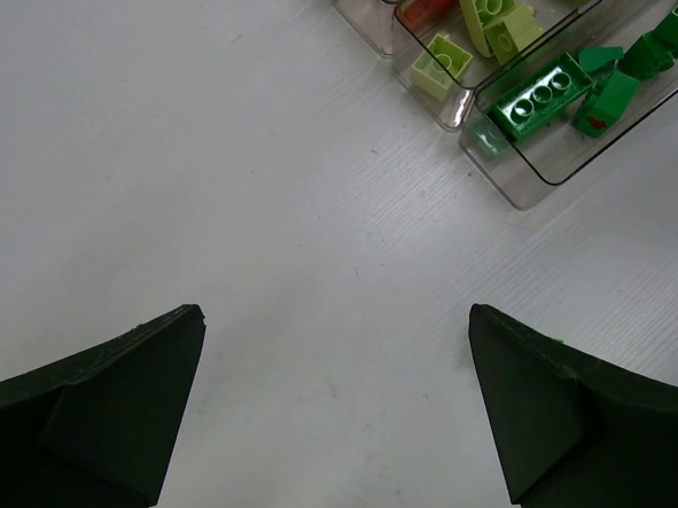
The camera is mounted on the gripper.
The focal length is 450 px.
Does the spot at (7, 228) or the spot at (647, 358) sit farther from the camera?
the spot at (7, 228)
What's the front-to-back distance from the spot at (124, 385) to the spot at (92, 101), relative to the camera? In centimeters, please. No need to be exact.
27 cm
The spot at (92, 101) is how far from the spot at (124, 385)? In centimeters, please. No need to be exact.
34 cm
